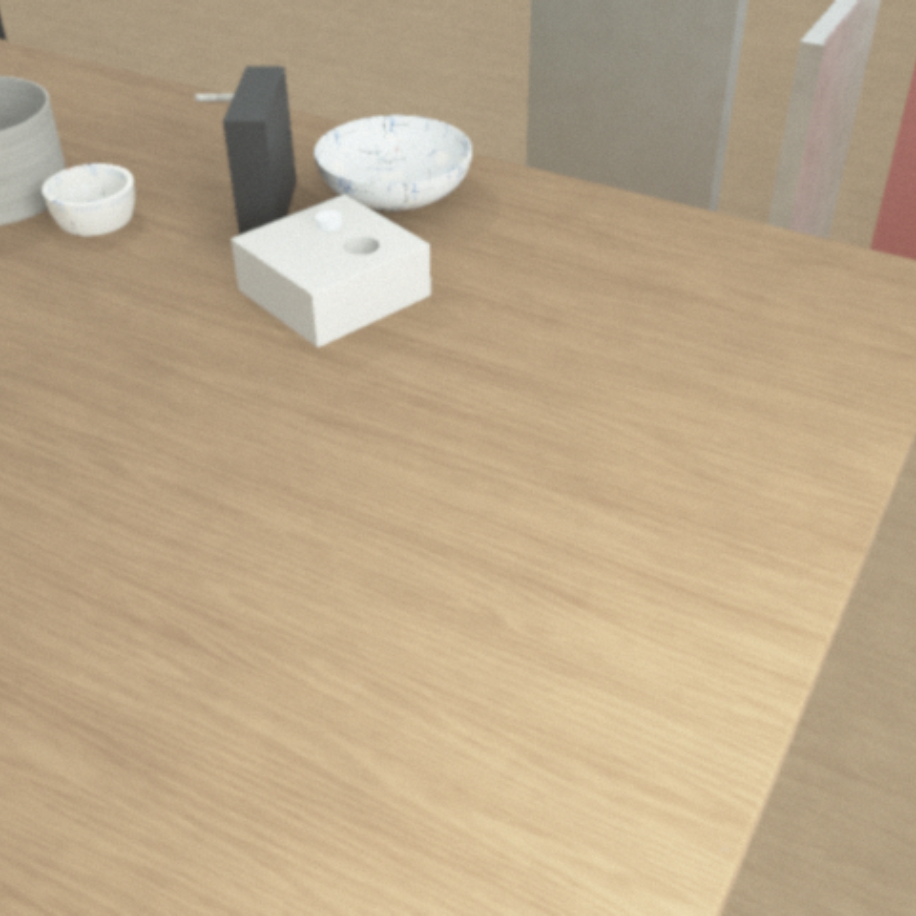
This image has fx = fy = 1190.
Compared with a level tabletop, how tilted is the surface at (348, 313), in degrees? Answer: 90 degrees
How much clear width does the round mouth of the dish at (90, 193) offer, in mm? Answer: 65 mm
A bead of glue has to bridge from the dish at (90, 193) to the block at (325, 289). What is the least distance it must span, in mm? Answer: 143 mm
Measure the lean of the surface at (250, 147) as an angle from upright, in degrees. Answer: 0 degrees
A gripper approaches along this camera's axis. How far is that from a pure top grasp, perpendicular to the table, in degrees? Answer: 50 degrees
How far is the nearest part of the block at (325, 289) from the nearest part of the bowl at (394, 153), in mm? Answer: 27 mm
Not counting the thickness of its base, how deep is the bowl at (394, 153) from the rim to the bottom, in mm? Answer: 39 mm
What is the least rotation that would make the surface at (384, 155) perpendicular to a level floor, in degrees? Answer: 52 degrees
